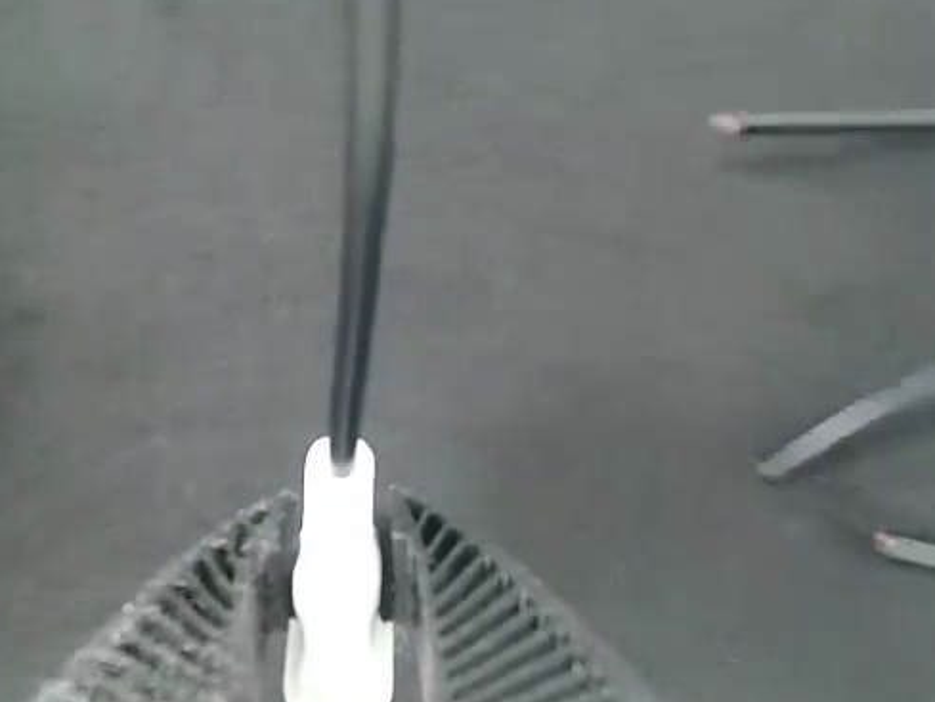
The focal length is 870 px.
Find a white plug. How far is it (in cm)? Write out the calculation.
Location: (341, 645)
Edge pixels: (293, 578), (380, 583)
Apparent size = sqrt((380 - 293)^2 + (583 - 578)^2) = 87 px
Physical size: about 1.2 cm
Depth = focal length * physical size / apparent size = 870 * 1.2 / 87 = 12.0 cm
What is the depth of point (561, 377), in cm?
18.9
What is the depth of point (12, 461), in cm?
18.7
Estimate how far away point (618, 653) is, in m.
0.178
